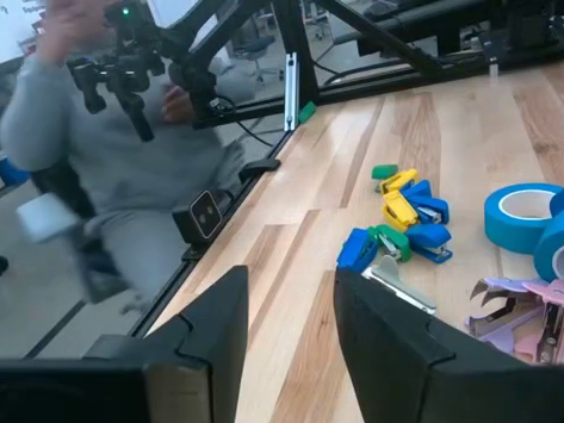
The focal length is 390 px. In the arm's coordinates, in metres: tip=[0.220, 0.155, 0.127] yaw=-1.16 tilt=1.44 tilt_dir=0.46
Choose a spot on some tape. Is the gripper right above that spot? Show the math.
Tape: pixel (508, 210)
Spot straight below the gripper: below the picture
Error right in the picture: about 0.156 m
Error up in the picture: about 0.185 m
Picture right, in the arm's axes = (cos(yaw), sin(yaw)) = (cos(-1.16), sin(-1.16)) = (0.399, -0.917)
Picture up, in the arm's axes = (-sin(yaw), cos(yaw)) = (0.917, 0.399)
Move = error right * picture right + error up * picture up = 0.156 * (0.399, -0.917) + 0.185 * (0.917, 0.399) = (0.232, -0.069) m
Goal = tip + move = (0.220, 0.155) + (0.232, -0.069) = (0.452, 0.086) m
Distance to move = sqrt(0.232^2 + (-0.069)^2) = 0.242 m
Lined up (within 0.02 m)? 0.242 >= 0.02, so no
